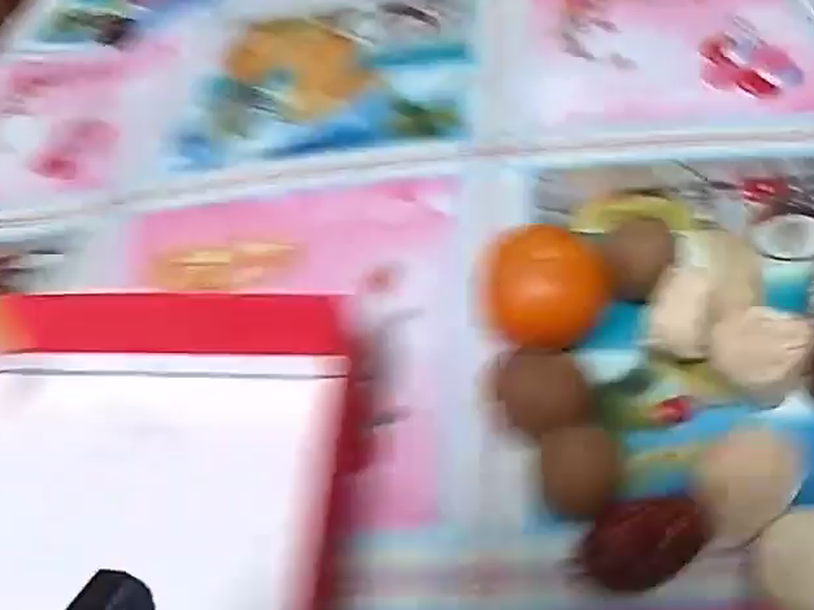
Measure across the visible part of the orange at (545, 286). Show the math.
Actual size ≈ 3.1 cm
Edge pixels: (484, 286), (608, 286)
Size in the image = 608 - 484 = 124 px
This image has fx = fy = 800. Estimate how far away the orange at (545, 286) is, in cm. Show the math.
Depth = focal length · actual size / size in the image = 800 · 3.1 / 124 = 20.0 cm
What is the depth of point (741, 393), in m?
0.188
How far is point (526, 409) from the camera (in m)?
0.181
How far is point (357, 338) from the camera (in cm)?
22.2
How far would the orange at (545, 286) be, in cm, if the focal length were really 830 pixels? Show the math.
Depth = focal length · actual size / size in the image = 830 · 3.1 / 124 = 20.8 cm
